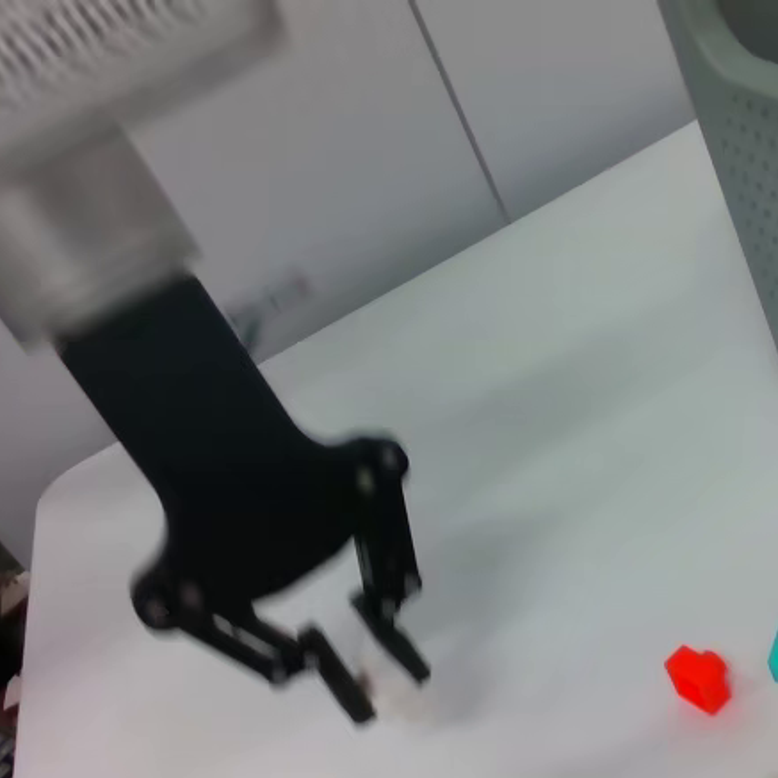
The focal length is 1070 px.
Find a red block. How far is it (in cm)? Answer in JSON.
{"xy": [696, 672], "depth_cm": 33.3}
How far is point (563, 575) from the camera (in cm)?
41.3
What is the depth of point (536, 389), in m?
0.527
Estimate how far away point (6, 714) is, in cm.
83.5
